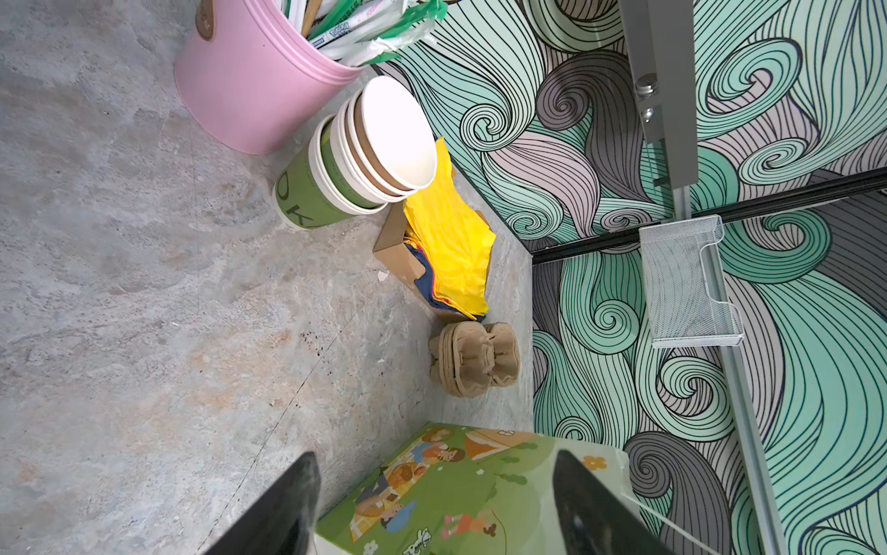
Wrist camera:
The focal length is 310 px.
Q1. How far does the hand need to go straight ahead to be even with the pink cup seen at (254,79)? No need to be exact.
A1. The forward distance from the fingertips along the tool axis to the pink cup seen at (254,79) is 23 cm.

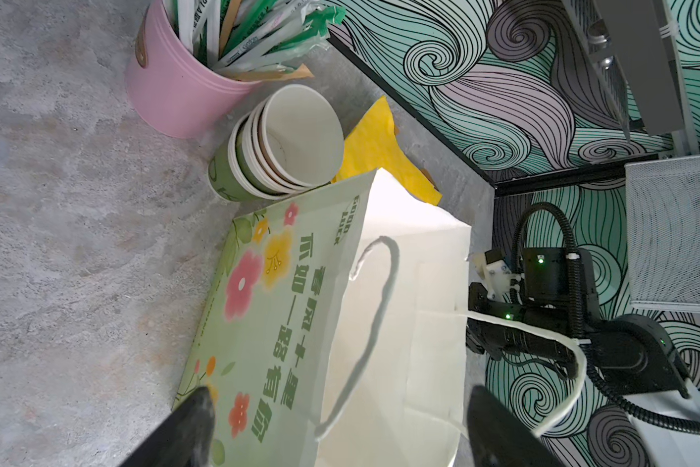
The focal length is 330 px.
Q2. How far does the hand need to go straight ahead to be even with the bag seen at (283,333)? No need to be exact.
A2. The forward distance from the fingertips along the tool axis to the bag seen at (283,333) is 11 cm.

